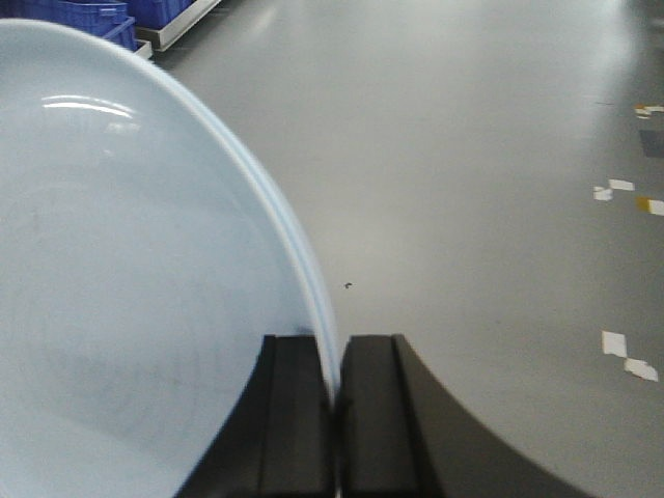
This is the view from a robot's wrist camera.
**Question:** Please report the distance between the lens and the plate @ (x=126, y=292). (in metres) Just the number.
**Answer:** 0.141

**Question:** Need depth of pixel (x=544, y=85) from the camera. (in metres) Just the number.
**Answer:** 2.228

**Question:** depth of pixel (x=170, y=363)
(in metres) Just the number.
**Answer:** 0.139

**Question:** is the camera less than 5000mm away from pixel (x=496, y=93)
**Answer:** yes

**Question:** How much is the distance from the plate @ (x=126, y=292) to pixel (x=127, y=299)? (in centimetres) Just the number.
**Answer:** 0.2

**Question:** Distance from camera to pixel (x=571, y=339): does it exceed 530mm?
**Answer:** yes

